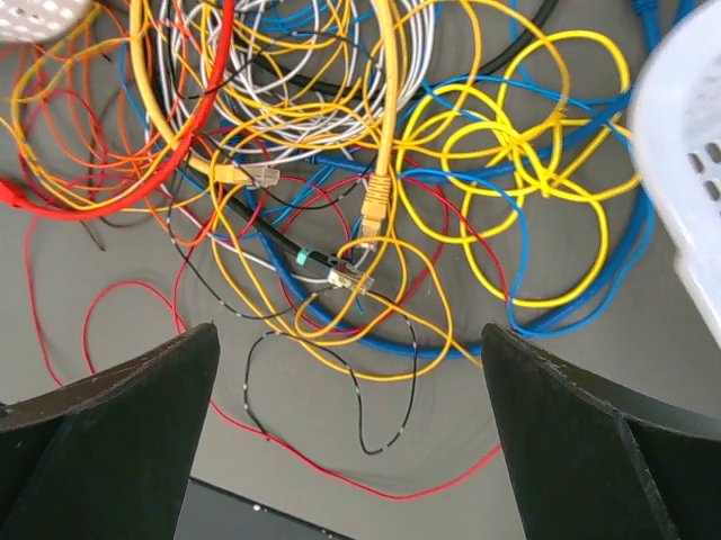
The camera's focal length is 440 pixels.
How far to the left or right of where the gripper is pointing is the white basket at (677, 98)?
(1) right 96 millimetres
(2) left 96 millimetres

1

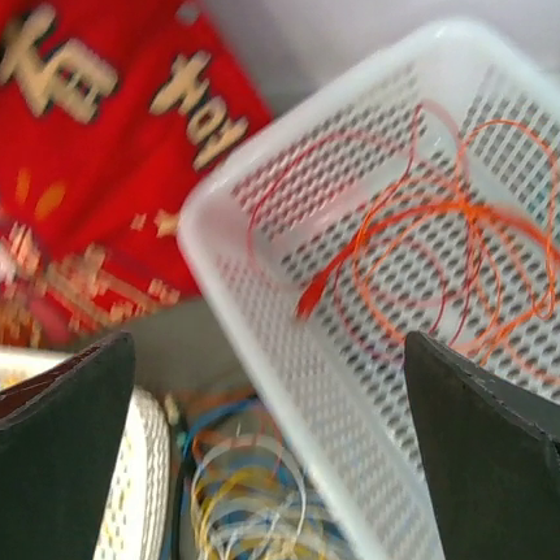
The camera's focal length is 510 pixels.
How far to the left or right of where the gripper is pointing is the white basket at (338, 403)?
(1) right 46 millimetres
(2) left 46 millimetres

1

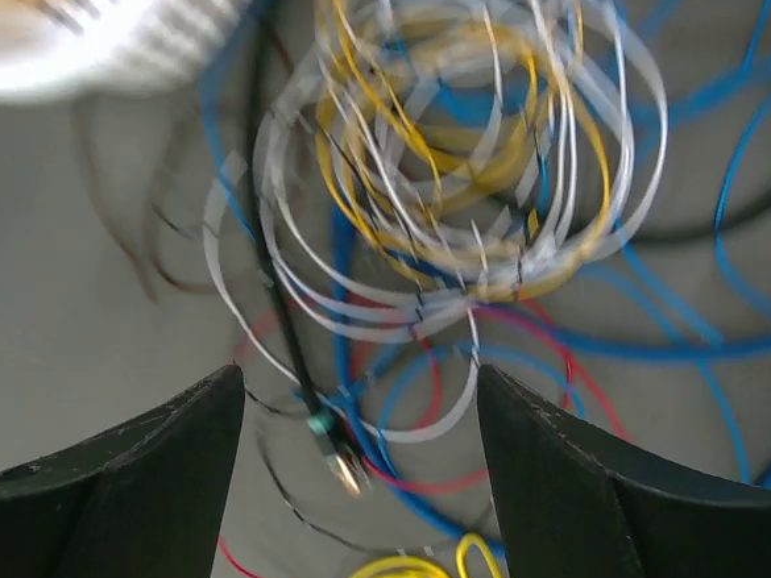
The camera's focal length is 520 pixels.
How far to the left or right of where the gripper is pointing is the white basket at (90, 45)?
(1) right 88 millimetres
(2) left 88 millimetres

2

